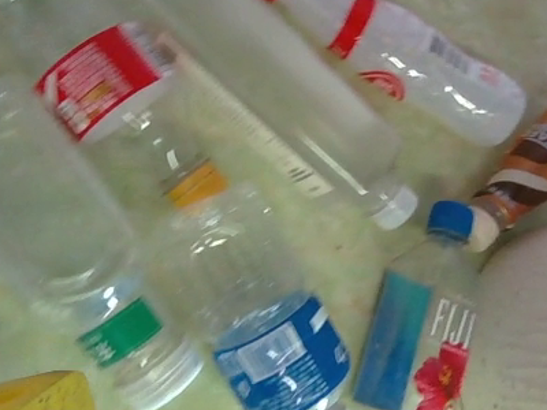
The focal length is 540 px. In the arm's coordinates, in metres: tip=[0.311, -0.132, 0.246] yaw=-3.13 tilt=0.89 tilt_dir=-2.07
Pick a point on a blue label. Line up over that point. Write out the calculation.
Blue label: pixel (291, 365)
Where the gripper would land: (156, 341)
Gap right in the picture ~ 0.063 m
Gap up in the picture ~ -0.012 m
Picture right, in the arm's axes = (cos(yaw), sin(yaw)) = (cos(-3.13), sin(-3.13)) = (-1.000, -0.012)
Picture up, in the arm's axes = (-sin(yaw), cos(yaw)) = (0.012, -1.000)
Move = gap right * picture right + gap up * picture up = 0.063 * (-1.000, -0.012) + (-0.012) * (0.012, -1.000) = (-0.063, 0.011) m
New position = tip + move = (0.311, -0.132) + (-0.063, 0.011) = (0.248, -0.121) m
Distance to move = sqrt((-0.063)**2 + 0.011**2) = 0.064 m
Already lined up (within 0.02 m)? 0.064 >= 0.02, so no
